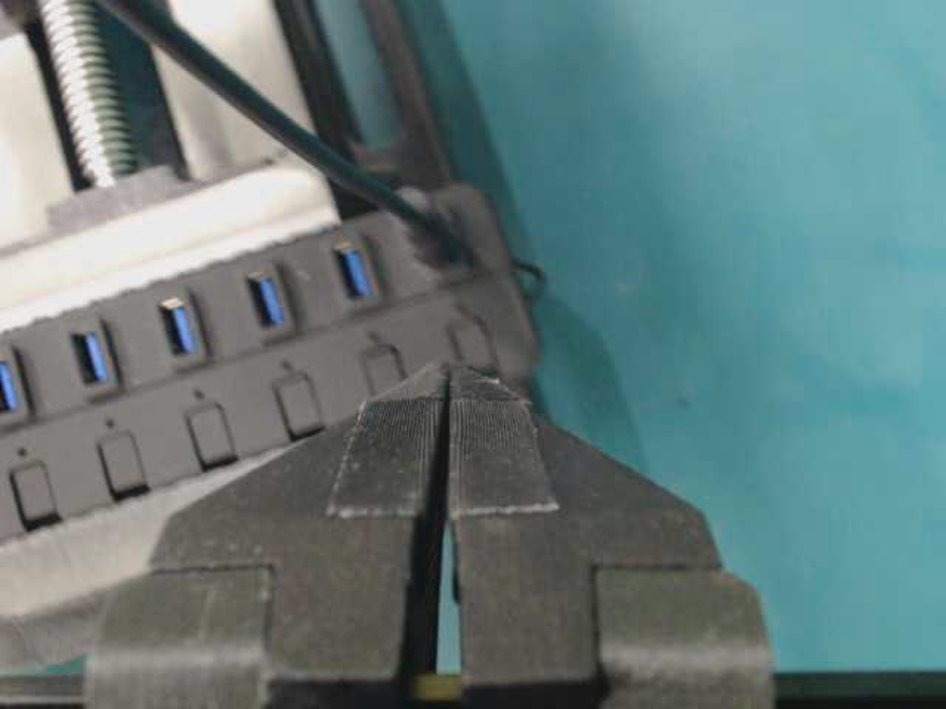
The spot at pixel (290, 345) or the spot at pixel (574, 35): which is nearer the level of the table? spot at pixel (574, 35)
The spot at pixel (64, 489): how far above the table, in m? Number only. 0.059
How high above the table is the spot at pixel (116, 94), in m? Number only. 0.043
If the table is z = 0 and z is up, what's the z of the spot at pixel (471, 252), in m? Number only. 0.056
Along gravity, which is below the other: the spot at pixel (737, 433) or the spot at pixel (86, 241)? spot at pixel (737, 433)
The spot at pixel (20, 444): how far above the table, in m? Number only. 0.060
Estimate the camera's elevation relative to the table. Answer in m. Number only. 0.270
